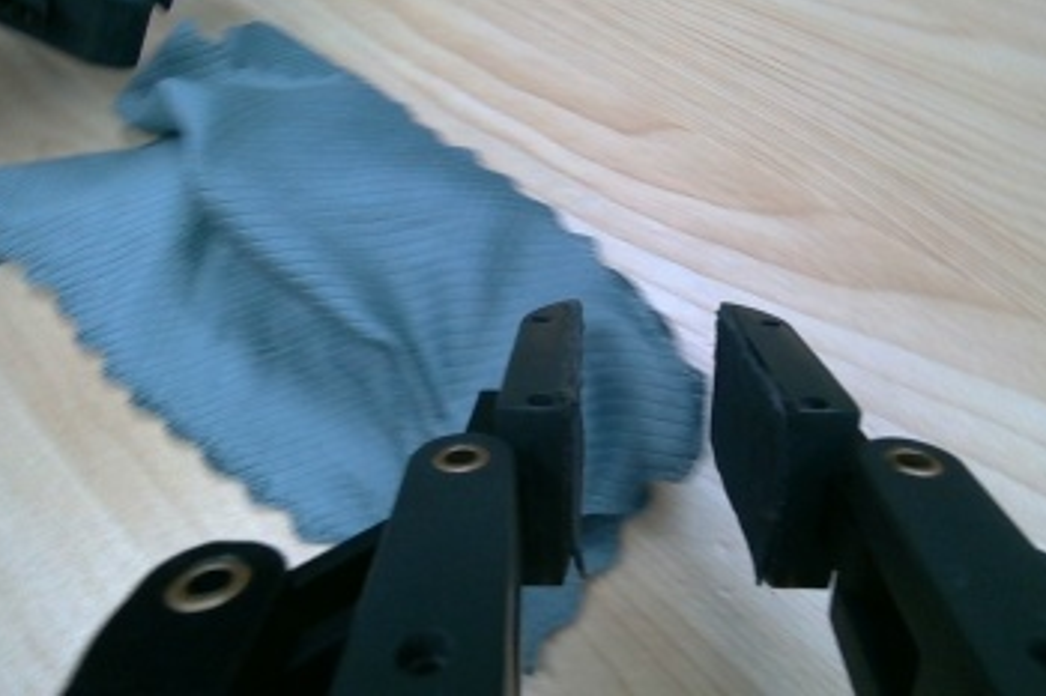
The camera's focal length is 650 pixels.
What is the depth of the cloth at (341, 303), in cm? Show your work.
Physical size: about 10.4 cm
Opposite edges: (213, 465), (462, 151)
Apparent size = sqrt((462 - 213)^2 + (465 - 151)^2) = 401 px
Depth = focal length * physical size / apparent size = 650 * 10.4 / 401 = 16.9 cm
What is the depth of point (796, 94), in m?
0.203
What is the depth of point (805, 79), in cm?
20.5
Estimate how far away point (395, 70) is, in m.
0.216
